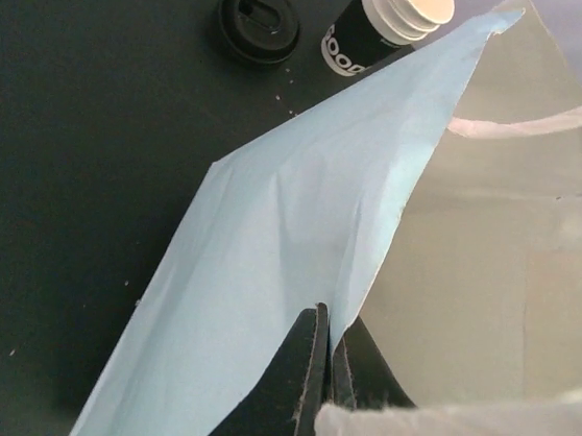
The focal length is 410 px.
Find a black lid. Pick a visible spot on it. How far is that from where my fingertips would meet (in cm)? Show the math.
Where the fingertips would meet: at (329, 330), depth ~ 9.6 cm
Black lid: at (259, 23), depth ~ 40.5 cm
Ahead = object depth - fingertip depth = 40.5 - 9.6 = 30.9 cm
Right of the fingertips ~ -6.7 cm
Down from the fingertips ~ -19.7 cm
Distance = sqrt(ahead**2 + right**2 + down**2) = sqrt(30.9**2 + (-6.7)**2 + (-19.7)**2) = 37.3 cm
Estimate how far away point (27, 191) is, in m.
0.293
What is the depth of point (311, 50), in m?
0.493
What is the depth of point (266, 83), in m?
0.442
